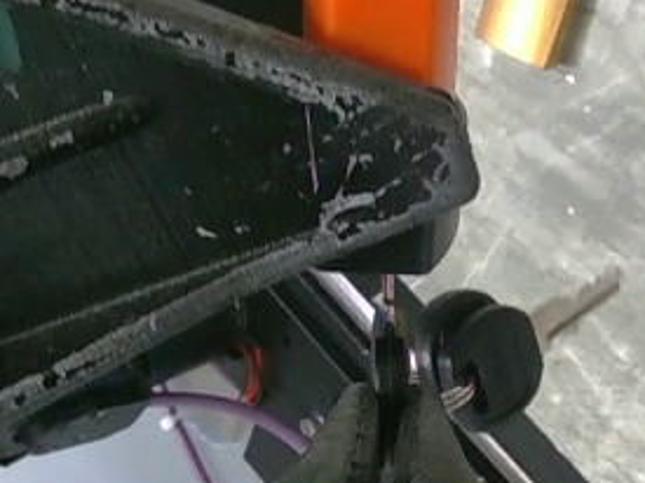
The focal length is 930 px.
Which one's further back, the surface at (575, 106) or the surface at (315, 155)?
The surface at (575, 106)
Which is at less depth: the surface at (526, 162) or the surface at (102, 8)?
The surface at (102, 8)
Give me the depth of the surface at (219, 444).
51.6 centimetres
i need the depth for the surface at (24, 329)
11.1 centimetres
